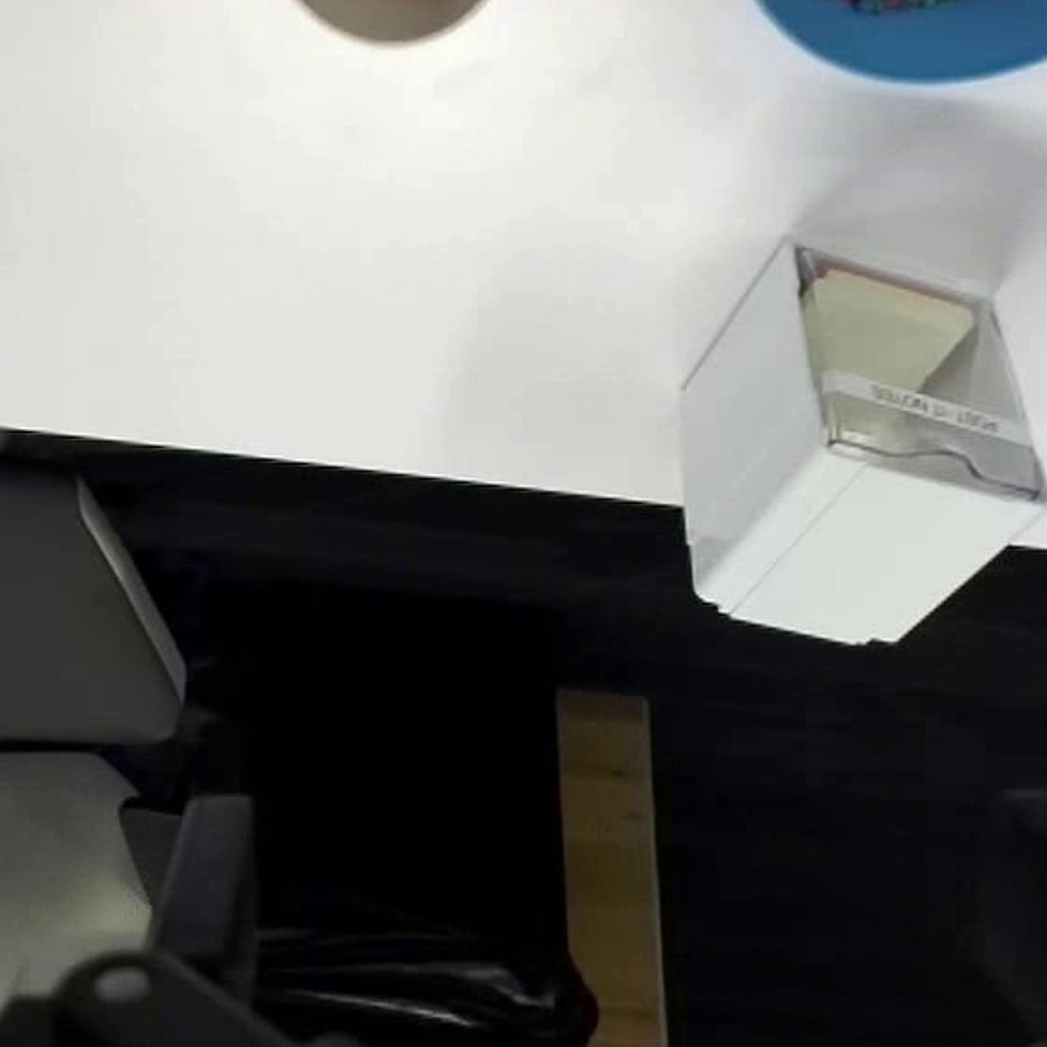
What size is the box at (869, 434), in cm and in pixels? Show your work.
True span ≈ 17.2 cm
Edge pixels: (812, 634), (914, 279)
Apparent span = sqrt((914 - 812)^2 + (634 - 279)^2) = 369 px
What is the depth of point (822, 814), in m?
2.626
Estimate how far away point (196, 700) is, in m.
1.741
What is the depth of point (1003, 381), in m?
0.634
